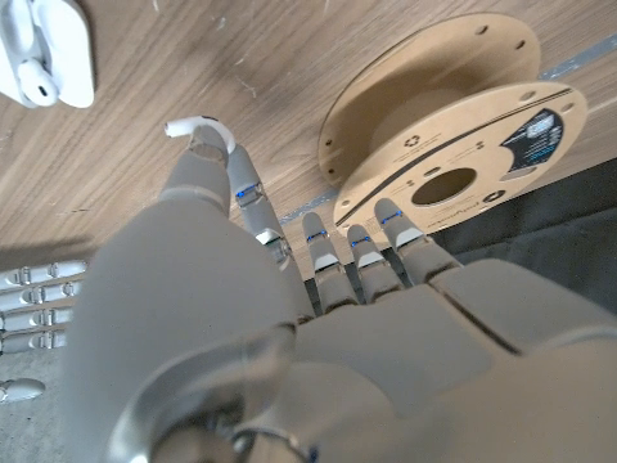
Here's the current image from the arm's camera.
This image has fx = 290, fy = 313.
- the reel at (444, 122) depth (from camera): 0.183 m
- the spot at (573, 77) distance from lens: 0.272 m
- the spot at (543, 68) camera distance: 0.254 m
- the spot at (607, 230) depth from viewpoint: 0.434 m
- distance between the spot at (153, 80) and the reel at (444, 122): 0.188 m
- the spot at (543, 68)–the spot at (512, 170) distance: 0.081 m
